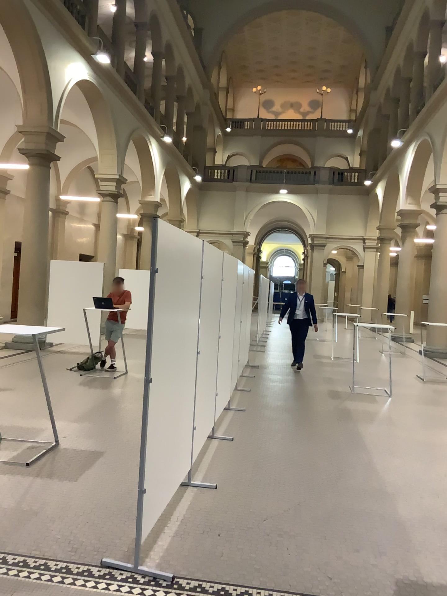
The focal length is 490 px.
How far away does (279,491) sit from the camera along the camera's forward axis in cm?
381

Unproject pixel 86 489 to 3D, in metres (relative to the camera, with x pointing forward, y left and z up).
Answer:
(3.68, 1.02, -1.47)

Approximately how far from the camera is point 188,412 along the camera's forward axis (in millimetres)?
3803

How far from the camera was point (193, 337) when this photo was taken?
150 inches

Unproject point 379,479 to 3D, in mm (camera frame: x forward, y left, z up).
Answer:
(4152, -1319, -1581)

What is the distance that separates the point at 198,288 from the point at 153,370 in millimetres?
1074

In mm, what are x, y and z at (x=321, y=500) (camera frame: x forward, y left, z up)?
(3693, -738, -1563)

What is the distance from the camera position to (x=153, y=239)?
2807 mm

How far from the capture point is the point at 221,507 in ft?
11.4

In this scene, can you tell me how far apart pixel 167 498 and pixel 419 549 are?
1.61 metres

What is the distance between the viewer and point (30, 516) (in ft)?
10.5

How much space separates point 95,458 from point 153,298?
83.9 inches

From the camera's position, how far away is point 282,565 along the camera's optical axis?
2822mm

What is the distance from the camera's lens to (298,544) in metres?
3.06

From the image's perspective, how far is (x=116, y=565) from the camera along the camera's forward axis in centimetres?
267
